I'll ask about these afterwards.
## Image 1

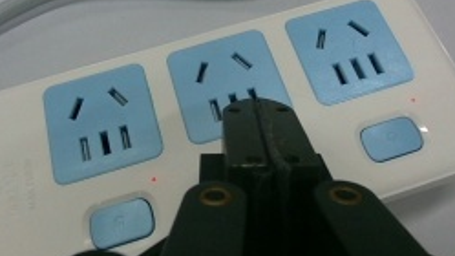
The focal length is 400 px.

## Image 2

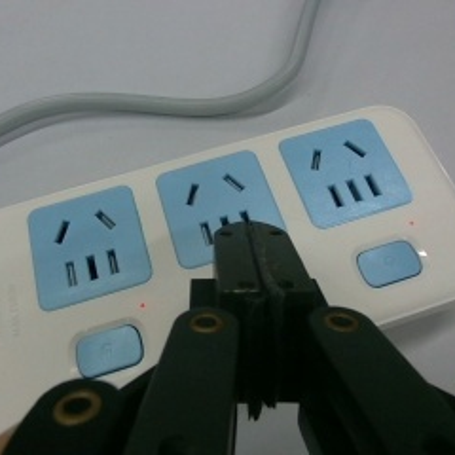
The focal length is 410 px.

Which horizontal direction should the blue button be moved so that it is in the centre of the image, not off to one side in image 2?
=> Right
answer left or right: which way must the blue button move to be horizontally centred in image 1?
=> Right
